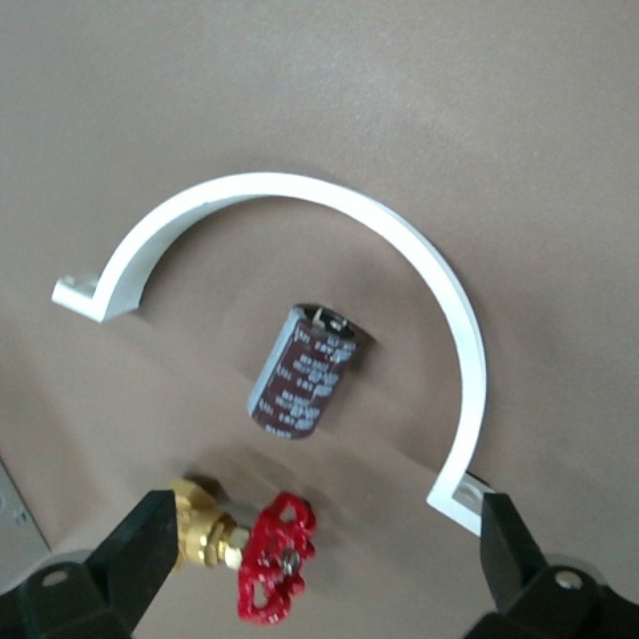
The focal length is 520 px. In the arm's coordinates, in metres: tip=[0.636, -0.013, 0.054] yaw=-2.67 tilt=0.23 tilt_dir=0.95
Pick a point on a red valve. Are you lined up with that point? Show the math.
Red valve: at (274, 561)
Spot straight below the gripper: (365, 443)
Error right in the image ≈ -0.028 m
Error up in the image ≈ -0.035 m
Image right, in the arm's axes = (cos(yaw), sin(yaw)) = (cos(-2.67), sin(-2.67)) = (-0.891, -0.454)
Image up, in the arm's axes = (-sin(yaw), cos(yaw)) = (0.454, -0.891)
Move = error right × image right + error up × image up = -0.028 × (-0.891, -0.454) + (-0.035) × (0.454, -0.891) = (0.009, 0.044) m
New position = tip + move = (0.636, -0.013) + (0.009, 0.044) = (0.645, 0.031) m
Length of the move = √(0.009² + 0.044²) = 0.045 m
Lined up (within 0.02 m)? 0.045 ≥ 0.02, so no
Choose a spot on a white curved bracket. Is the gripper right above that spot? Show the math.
White curved bracket: at (330, 201)
Spot straight below the gripper: (365, 443)
Error right in the image ≈ -0.005 m
Error up in the image ≈ 0.100 m
Image right, in the arm's axes = (cos(yaw), sin(yaw)) = (cos(-2.67), sin(-2.67)) = (-0.891, -0.454)
Image up, in the arm's axes = (-sin(yaw), cos(yaw)) = (0.454, -0.891)
Move = error right × image right + error up × image up = -0.005 × (-0.891, -0.454) + 0.100 × (0.454, -0.891) = (0.050, -0.087) m
New position = tip + move = (0.636, -0.013) + (0.050, -0.087) = (0.686, -0.100) m
Length of the move = √(0.050² + (-0.087)²) = 0.100 m
Lined up (within 0.02 m)? 0.100 ≥ 0.02, so no
